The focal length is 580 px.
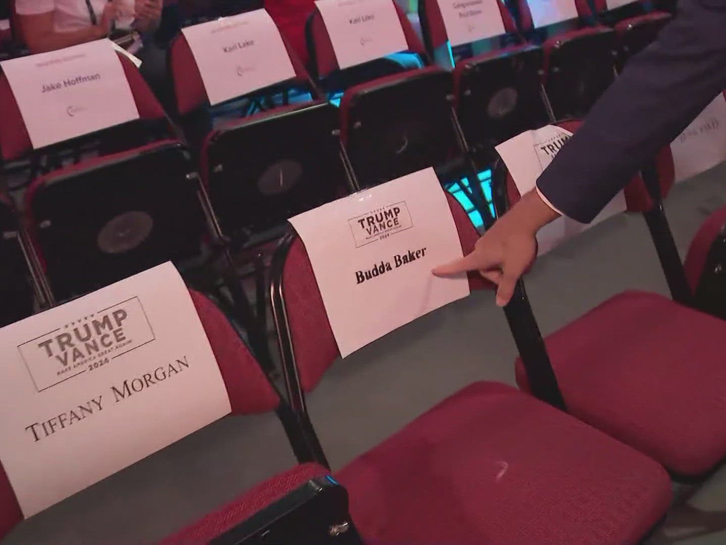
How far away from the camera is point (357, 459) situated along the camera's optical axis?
42.7 inches

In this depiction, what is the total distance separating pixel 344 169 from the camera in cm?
203

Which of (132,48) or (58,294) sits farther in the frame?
(132,48)

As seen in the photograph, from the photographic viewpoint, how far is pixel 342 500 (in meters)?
0.59

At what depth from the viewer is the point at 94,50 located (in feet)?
6.78

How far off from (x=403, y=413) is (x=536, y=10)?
2.54 metres

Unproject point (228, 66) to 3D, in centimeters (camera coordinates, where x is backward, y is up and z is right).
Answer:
(-223, 79, -51)

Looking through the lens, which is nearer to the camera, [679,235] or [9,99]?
[9,99]

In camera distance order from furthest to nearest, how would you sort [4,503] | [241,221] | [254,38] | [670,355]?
[254,38] > [241,221] > [670,355] > [4,503]

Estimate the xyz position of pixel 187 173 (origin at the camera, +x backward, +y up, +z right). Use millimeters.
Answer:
(-1745, 293, -519)

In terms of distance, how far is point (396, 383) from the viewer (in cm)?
188

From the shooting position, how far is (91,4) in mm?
2719

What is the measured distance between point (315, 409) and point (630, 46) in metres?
2.23

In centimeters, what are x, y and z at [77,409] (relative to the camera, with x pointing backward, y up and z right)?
(-88, -20, -42)

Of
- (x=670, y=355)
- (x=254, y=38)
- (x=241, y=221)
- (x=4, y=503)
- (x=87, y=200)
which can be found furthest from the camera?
(x=254, y=38)

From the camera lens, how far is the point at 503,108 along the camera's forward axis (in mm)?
2355

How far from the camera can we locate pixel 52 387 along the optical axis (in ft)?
2.82

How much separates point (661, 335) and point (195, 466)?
4.29 ft

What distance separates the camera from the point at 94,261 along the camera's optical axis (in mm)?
1726

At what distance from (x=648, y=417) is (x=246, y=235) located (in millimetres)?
1399

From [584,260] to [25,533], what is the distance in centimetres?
210

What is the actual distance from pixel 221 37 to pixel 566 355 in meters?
1.76

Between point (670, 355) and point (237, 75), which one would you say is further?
point (237, 75)
